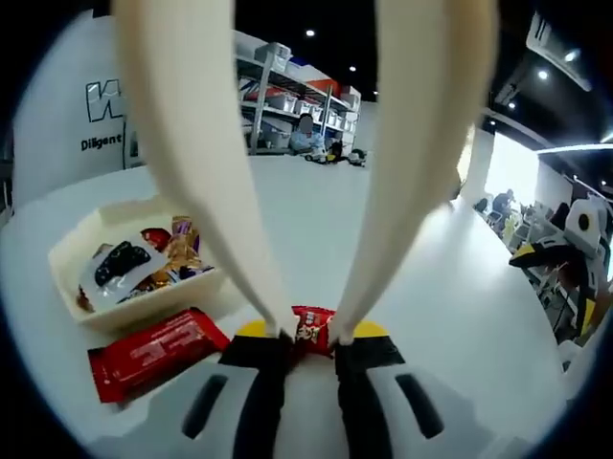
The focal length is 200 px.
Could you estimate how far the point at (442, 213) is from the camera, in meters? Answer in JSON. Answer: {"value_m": 0.517}
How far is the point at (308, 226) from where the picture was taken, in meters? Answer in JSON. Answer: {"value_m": 0.280}
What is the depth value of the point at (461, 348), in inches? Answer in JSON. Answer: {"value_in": 4.2}
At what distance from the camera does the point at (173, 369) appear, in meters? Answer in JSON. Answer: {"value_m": 0.067}
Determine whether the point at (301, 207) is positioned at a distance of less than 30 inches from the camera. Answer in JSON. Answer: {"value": true}
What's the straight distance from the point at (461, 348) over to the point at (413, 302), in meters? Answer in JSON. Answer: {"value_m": 0.066}
